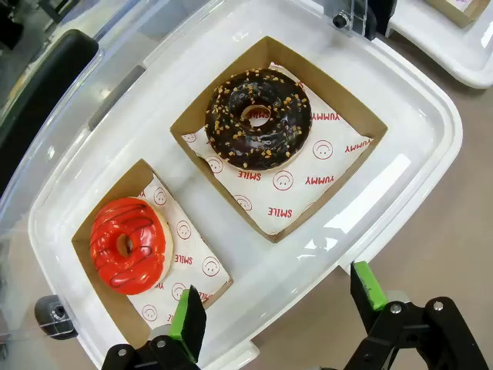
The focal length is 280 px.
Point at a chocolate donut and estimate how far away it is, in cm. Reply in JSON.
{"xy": [263, 146], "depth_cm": 21.6}
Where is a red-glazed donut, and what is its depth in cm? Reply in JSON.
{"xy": [134, 274], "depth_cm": 23.1}
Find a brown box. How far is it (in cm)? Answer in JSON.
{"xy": [267, 50], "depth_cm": 23.7}
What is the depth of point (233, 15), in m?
0.282
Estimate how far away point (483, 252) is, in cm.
19.7
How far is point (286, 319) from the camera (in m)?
0.234
